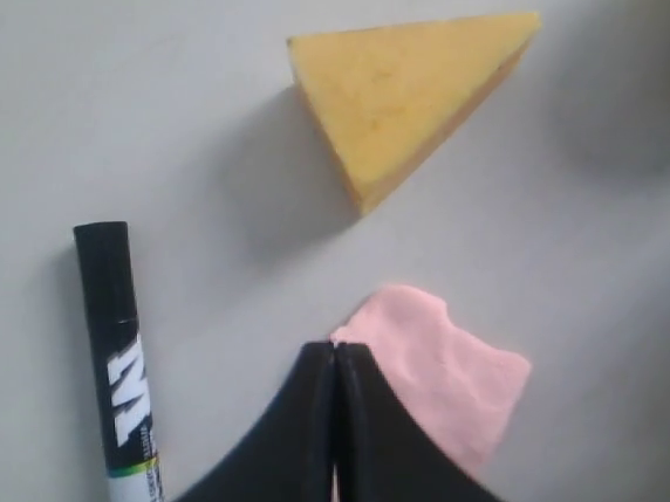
The image puts pixel (x=284, y=86) at a depth of 7 inches.
Pixel (x=143, y=220) appears at a camera distance of 7 inches.
Pixel (x=397, y=418) lies at roughly 3 inches from the camera.
Between pixel (x=668, y=231) and pixel (x=353, y=61), the greater distance from the camera belongs to pixel (x=668, y=231).
The real-world distance between pixel (x=118, y=495) and pixel (x=353, y=61) is approximately 6 inches.
